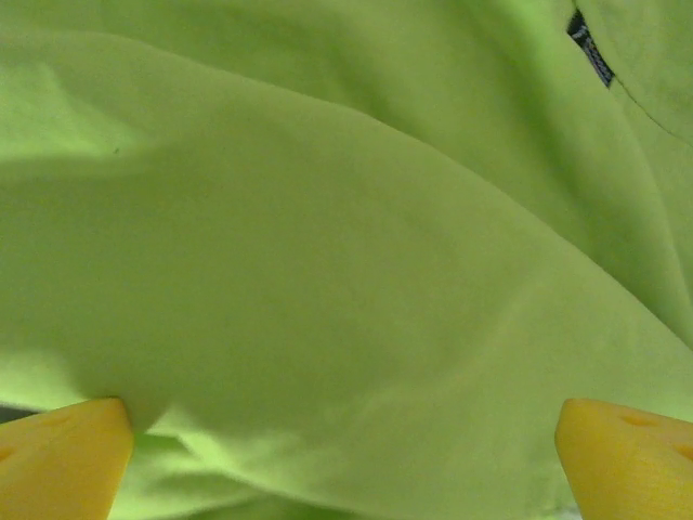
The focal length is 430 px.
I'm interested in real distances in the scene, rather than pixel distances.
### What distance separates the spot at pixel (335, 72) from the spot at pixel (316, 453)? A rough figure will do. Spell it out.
eleven centimetres

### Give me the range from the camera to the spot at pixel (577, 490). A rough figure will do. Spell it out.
nine centimetres

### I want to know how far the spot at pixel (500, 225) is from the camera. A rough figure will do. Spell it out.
thirteen centimetres

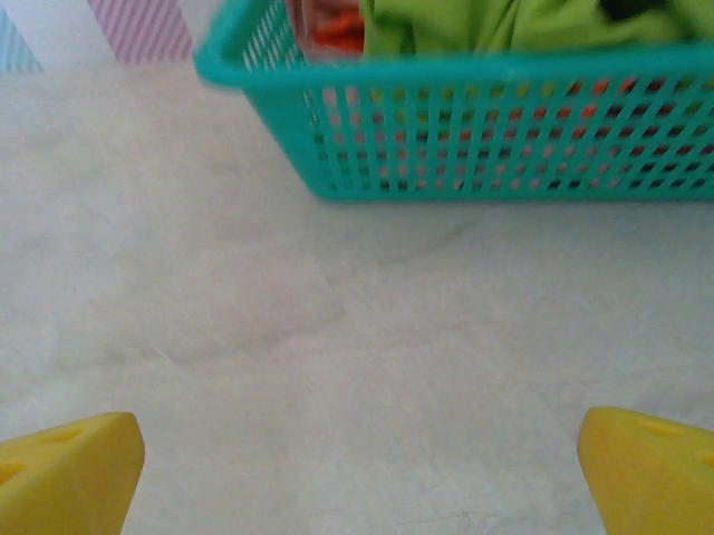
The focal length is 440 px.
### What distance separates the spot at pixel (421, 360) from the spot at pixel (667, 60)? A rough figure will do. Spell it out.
fifteen centimetres

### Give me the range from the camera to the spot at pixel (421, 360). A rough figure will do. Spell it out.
twenty-one centimetres

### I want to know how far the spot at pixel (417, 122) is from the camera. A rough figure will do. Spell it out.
twenty-one centimetres

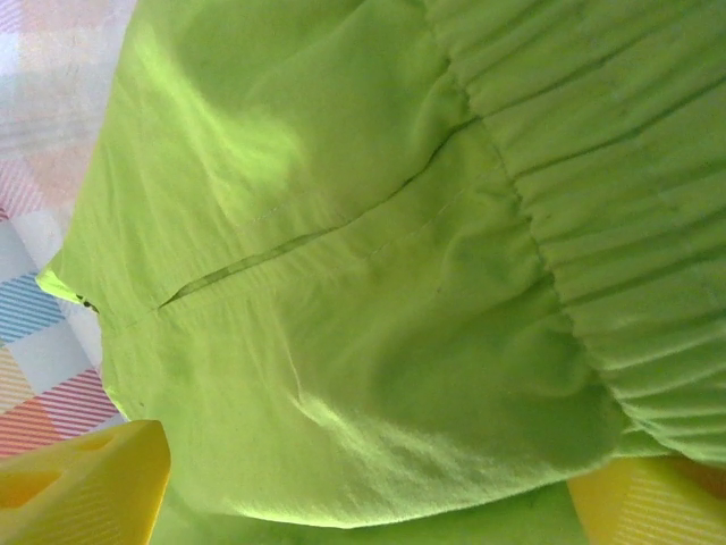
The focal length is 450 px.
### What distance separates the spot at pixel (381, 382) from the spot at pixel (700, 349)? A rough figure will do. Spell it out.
five centimetres

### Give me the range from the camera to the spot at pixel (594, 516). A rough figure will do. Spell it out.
eight centimetres

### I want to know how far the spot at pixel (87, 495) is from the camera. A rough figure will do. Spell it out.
seven centimetres

